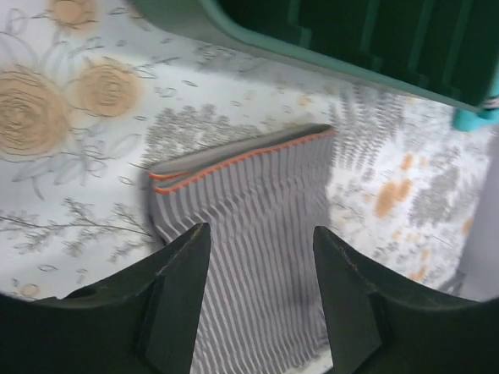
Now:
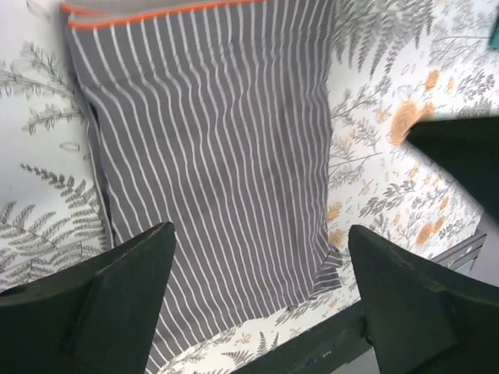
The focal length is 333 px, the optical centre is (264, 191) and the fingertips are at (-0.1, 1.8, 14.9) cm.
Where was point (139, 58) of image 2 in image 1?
[197, 201]
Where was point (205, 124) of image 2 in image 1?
[238, 234]
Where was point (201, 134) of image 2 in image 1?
[235, 240]
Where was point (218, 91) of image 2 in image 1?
[248, 211]
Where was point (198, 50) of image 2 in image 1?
[235, 187]
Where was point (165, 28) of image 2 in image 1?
[213, 178]
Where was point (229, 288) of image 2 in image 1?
[250, 355]
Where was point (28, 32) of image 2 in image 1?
[118, 197]
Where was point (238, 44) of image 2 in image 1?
[262, 178]
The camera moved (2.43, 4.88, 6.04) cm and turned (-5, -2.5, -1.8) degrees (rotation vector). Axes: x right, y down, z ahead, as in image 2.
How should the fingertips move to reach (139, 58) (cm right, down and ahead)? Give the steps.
Same point in image 1: (197, 201)
Lens distortion: small
Without the rotation = (197, 201) rotated by (5, 2.5, 1.8) degrees = (212, 170)
Disparity in y = 170 - 58 = 112 px
Pixels from centre = 170 - 191 = -21 px
Depth = (focal length * move down - pixels from centre * move ahead) / disparity = (333 * 4.88 - (-21) * 6.04) / 112 = (1625.04 - (-126.84)) / 112 = 1751.88 / 112 = 15.6 cm
Right of the camera = (x - centre x) * depth / focal length = (139 - 264) * 15.6 / 333 = -5.9 cm
Down from the camera = (y - centre y) * depth / focal length = (58 - 191) * 15.6 / 333 = -6.2 cm
Offset = (right, down, depth) - fingertips = (-5.9, -6.2, 15.6) - (-0.1, 1.8, 14.9) = (-5.8, -8.0, 0.7) cm
Between the fingers? no
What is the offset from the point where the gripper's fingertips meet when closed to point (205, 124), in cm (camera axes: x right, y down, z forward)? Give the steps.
Same point in image 1: (238, 234)
Lens distortion: small
Without the rotation = (238, 234) rotated by (5, 2.5, 1.8) degrees = (252, 204)
Disparity in y = 204 - 124 = 80 px
Pixels from centre = 204 - 191 = 13 px
Depth = (focal length * move down - pixels from centre * move ahead) / disparity = (333 * 4.88 - 13 * 6.04) / 80 = (1625.04 - 78.52) / 80 = 1546.52 / 80 = 19.3 cm
Right of the camera = (x - centre x) * depth / focal length = (205 - 264) * 19.3 / 333 = -3.4 cm
Down from the camera = (y - centre y) * depth / focal length = (124 - 191) * 19.3 / 333 = -3.9 cm
Offset = (right, down, depth) - fingertips = (-3.4, -3.9, 19.3) - (-0.1, 1.8, 14.9) = (-3.3, -5.7, 4.4) cm
Between the fingers? no
